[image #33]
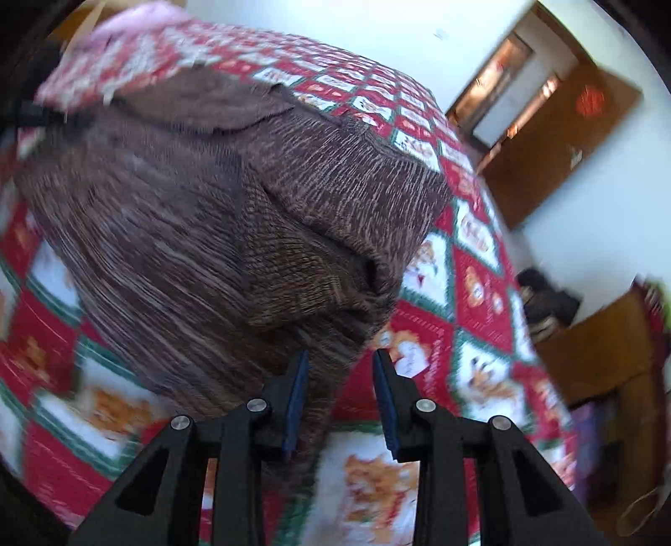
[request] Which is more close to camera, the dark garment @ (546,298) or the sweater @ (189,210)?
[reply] sweater
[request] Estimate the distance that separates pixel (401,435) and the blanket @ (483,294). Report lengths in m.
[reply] 0.195
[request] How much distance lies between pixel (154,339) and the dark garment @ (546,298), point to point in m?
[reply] 1.459
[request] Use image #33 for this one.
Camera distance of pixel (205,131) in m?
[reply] 0.193
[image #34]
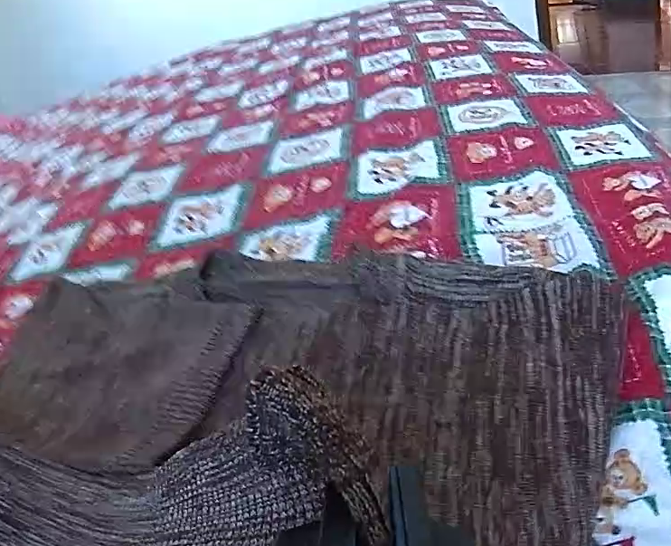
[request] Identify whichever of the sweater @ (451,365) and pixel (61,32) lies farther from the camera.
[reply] pixel (61,32)
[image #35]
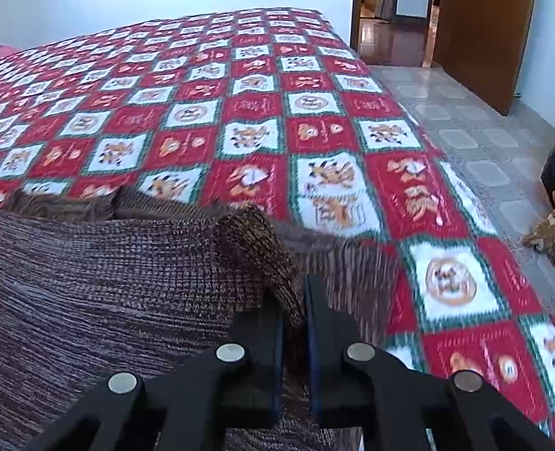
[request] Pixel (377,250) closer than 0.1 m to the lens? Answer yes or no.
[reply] no
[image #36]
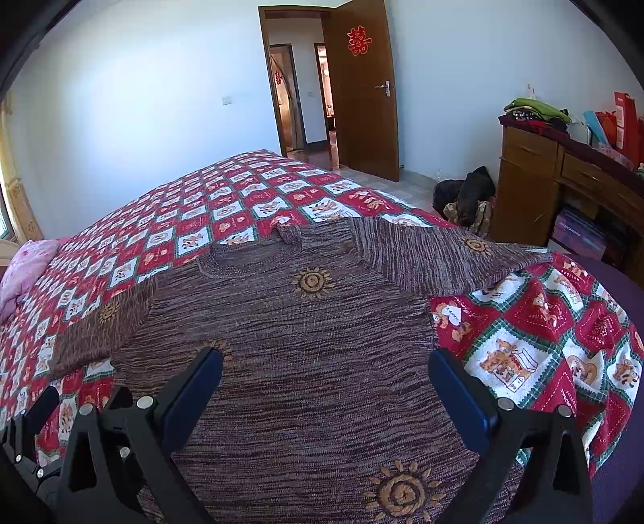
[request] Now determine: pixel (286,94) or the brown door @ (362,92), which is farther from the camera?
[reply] pixel (286,94)
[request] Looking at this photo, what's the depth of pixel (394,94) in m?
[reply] 1.671
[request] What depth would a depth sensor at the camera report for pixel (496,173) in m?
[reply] 1.356
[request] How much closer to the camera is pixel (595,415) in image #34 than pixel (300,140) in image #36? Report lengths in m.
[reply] 3.523
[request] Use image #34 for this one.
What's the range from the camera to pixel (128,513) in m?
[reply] 0.247
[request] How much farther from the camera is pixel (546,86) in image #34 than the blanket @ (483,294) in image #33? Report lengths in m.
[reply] 0.384
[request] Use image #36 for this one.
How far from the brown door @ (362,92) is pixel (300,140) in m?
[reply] 2.029
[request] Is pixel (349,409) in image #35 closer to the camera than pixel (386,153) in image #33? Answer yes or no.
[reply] yes
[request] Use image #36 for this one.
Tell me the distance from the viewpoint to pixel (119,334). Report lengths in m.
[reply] 0.279
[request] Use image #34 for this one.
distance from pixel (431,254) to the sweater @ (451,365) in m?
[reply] 0.115
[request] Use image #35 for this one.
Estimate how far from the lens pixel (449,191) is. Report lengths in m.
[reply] 0.363
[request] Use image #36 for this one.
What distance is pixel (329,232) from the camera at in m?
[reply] 0.387
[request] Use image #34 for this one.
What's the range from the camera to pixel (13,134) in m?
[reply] 1.331
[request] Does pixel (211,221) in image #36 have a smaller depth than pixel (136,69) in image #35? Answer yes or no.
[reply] yes
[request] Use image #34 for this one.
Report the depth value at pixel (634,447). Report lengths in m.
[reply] 0.213
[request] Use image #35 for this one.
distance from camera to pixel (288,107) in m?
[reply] 0.513
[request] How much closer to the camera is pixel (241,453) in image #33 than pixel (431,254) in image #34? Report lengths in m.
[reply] 0.319
